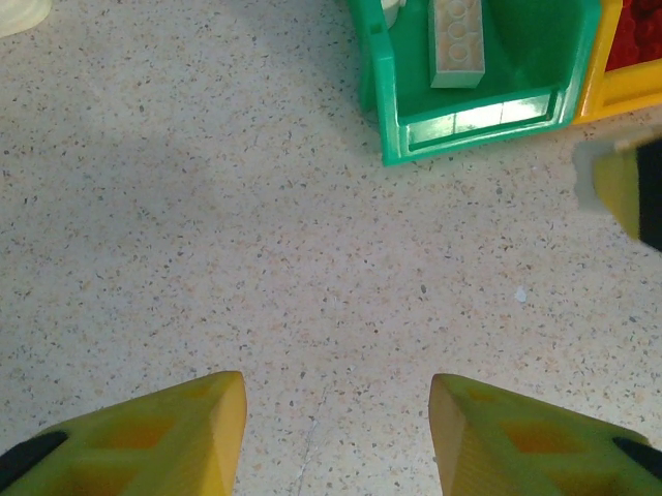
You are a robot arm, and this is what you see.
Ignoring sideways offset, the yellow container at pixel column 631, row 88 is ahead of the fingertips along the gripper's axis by 192 mm.
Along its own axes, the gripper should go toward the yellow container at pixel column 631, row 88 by 175 mm right and 49 mm up.
